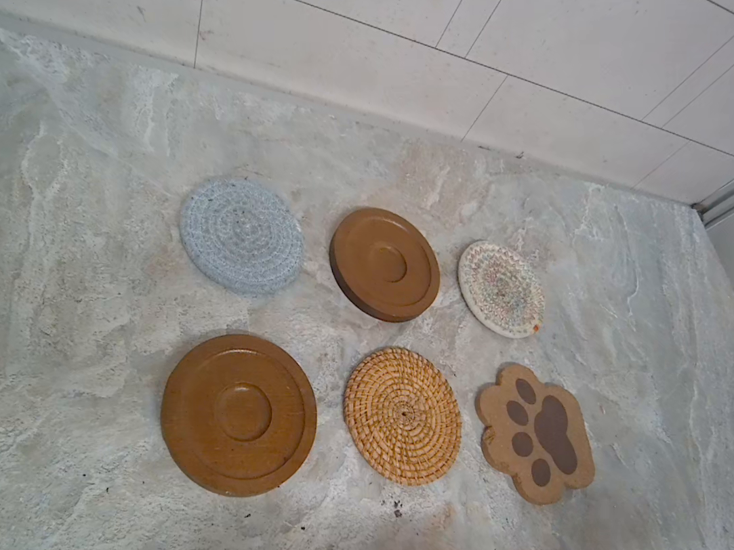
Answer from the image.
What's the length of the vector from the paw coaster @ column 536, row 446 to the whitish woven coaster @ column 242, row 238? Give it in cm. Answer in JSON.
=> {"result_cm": 31.1}
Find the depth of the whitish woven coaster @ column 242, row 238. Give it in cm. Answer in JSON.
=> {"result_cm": 38.4}
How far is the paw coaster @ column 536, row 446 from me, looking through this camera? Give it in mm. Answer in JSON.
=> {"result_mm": 408}
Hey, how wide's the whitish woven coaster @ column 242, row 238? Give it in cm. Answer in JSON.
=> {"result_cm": 10.2}
